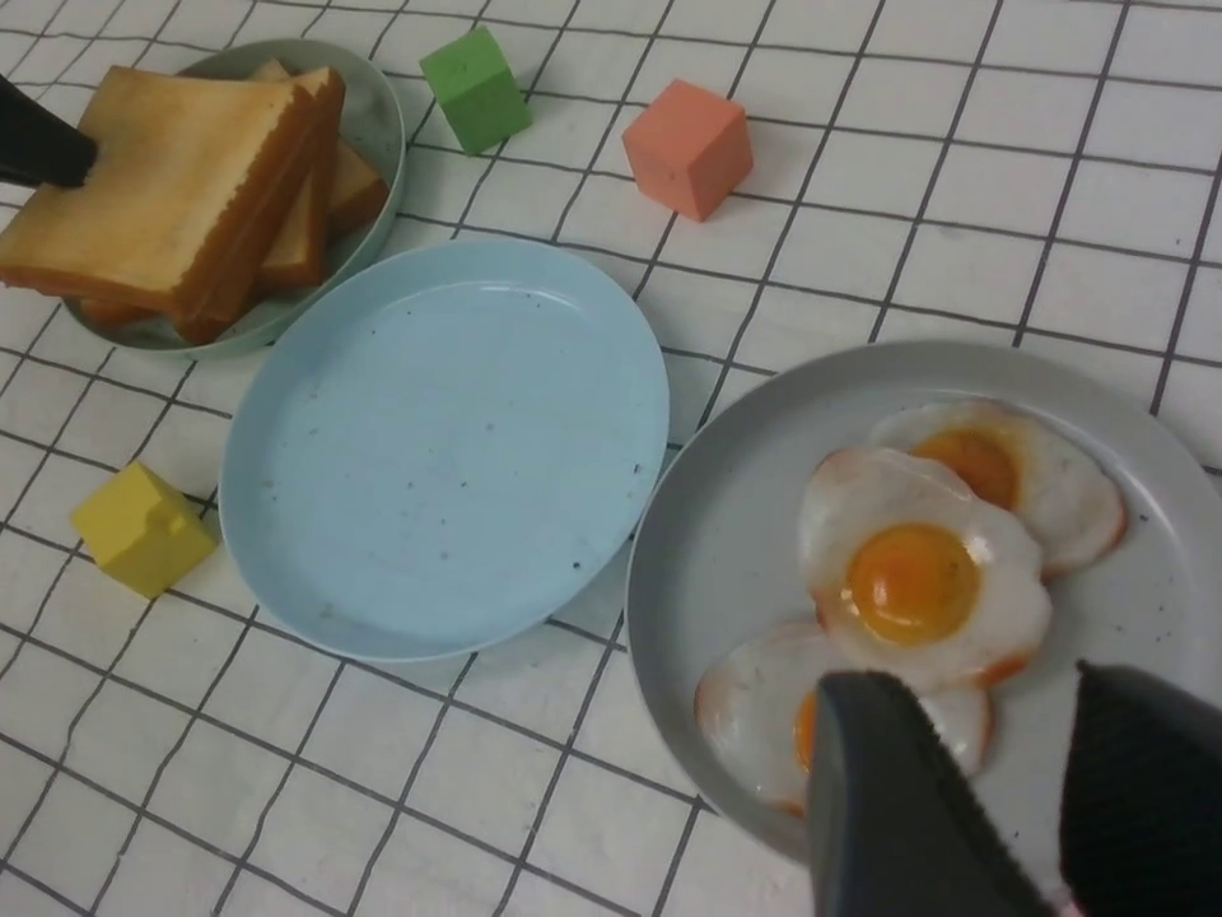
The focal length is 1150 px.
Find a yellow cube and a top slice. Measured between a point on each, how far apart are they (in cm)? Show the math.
Yellow cube: at (145, 536), depth ≈ 45.2 cm
Top slice: at (122, 240), depth ≈ 48.0 cm
Difference in the image plane ≈ 12.3 cm
Depth difference = 48.0 - 45.2 = 2.8 cm
Straight-line distance = √(difference in the image plane² + depth difference²) = √(12.3² + 2.8²) = 12.6 cm
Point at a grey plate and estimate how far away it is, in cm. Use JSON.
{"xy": [1157, 606], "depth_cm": 35.5}
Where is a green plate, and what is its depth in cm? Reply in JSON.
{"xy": [372, 116], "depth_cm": 55.6}
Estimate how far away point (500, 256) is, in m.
0.486
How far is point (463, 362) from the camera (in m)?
0.482
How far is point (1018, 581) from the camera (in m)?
0.356
